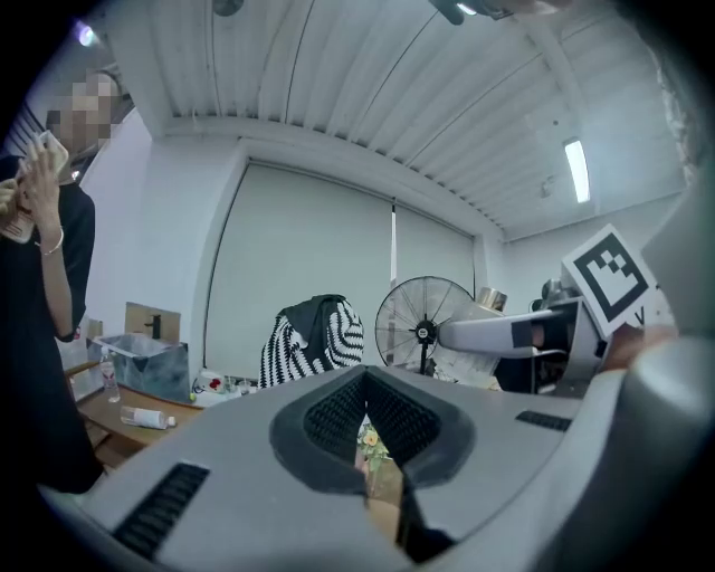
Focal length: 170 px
Query: Pick the nearer of point (x=209, y=263) and point (x=352, y=238).
a. point (x=209, y=263)
b. point (x=352, y=238)
Result: a. point (x=209, y=263)
Query: Which is more close to camera, point (x=372, y=240) or point (x=235, y=393)?
a. point (x=372, y=240)
b. point (x=235, y=393)
Result: b. point (x=235, y=393)
Query: Length of the straight line joining point (x=299, y=255) and point (x=235, y=393)?
a. 873 mm
b. 1268 mm
c. 601 mm
Result: b. 1268 mm
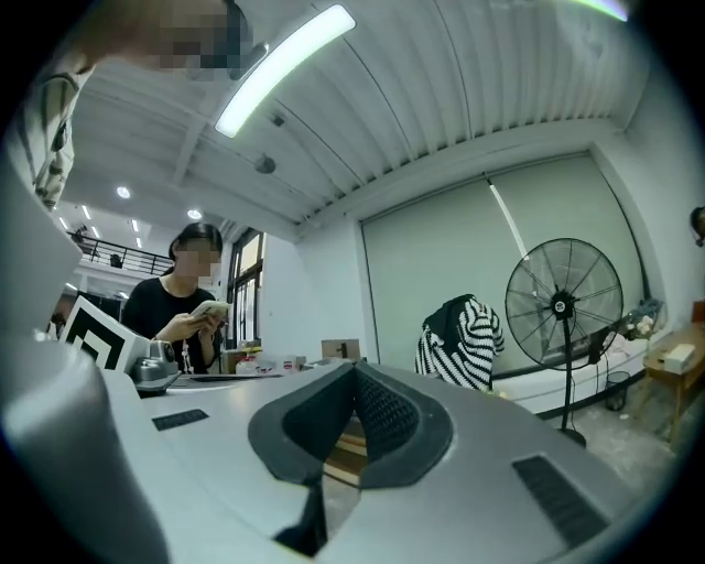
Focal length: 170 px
Query: Pick the nearer of point (x=292, y=354) and point (x=377, y=301).
a. point (x=377, y=301)
b. point (x=292, y=354)
Result: a. point (x=377, y=301)
Query: Length of the straight line joining point (x=414, y=246) and point (x=377, y=301)?
a. 1566 mm
b. 775 mm
c. 383 mm
d. 190 mm
Result: b. 775 mm
